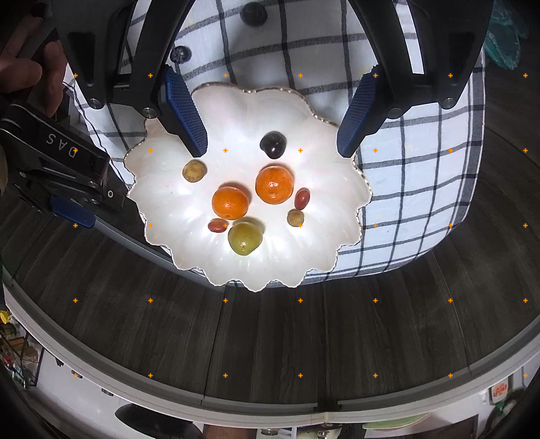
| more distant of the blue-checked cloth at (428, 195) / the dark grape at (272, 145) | The blue-checked cloth. |
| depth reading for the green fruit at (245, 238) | 0.27 meters. |
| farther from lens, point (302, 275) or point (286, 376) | Point (286, 376). |
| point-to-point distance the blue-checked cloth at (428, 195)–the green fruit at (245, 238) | 0.28 meters. |
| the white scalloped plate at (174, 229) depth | 0.28 meters. |
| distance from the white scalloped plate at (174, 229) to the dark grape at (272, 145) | 0.19 meters. |
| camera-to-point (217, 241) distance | 0.31 meters. |
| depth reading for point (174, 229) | 0.28 meters. |
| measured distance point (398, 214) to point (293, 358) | 0.51 meters. |
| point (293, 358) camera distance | 0.50 meters. |
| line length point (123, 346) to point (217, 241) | 0.36 meters. |
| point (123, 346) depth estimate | 0.30 meters. |
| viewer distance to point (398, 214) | 0.28 meters. |
